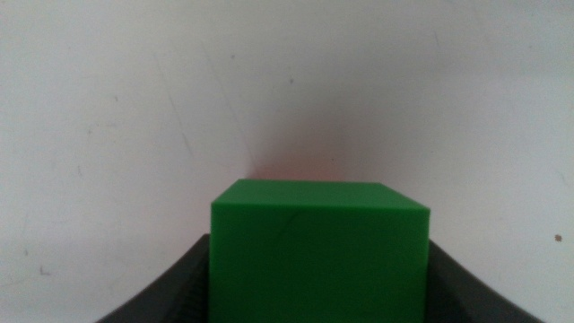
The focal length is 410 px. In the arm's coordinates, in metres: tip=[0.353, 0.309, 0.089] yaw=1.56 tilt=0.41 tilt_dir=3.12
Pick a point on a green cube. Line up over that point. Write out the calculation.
Green cube: pixel (317, 247)
Where the gripper would land: (309, 268)
Error right in the picture: about 0.001 m
Error up in the picture: about 0.009 m
Picture right, in the arm's axes = (cos(yaw), sin(yaw)) = (cos(1.56), sin(1.56)) = (0.011, 1.000)
Picture up, in the arm's axes = (-sin(yaw), cos(yaw)) = (-1.000, 0.011)
Move = error right * picture right + error up * picture up = 0.001 * (0.011, 1.000) + 0.009 * (-1.000, 0.011) = (-0.009, 0.001) m
Target = tip + move = (0.353, 0.309) + (-0.009, 0.001) = (0.344, 0.310) m
Length of the move = sqrt((-0.009)^2 + 0.001^2) = 0.009 m
Lined up before the move (within 0.02 m)? 0.009 < 0.02, so yes
